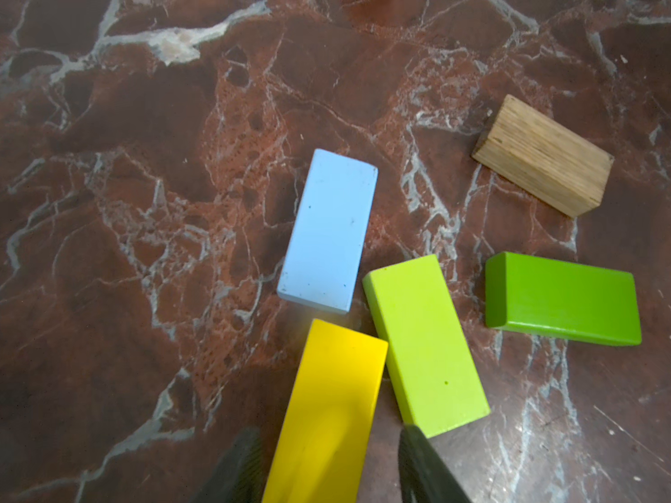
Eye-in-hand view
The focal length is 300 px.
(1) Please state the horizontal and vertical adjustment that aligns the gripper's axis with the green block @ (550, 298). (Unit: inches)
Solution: 3.6 in right / 0.8 in up
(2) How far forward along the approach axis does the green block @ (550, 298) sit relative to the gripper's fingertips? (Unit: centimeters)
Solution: 4.7 cm
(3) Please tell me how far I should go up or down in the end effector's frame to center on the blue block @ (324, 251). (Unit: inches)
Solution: 1.5 in up
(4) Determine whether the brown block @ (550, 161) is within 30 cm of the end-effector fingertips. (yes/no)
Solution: yes
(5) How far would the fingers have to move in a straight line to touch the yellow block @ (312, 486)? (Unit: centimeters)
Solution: 2.2 cm
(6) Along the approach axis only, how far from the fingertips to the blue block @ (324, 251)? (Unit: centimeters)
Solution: 4.9 cm
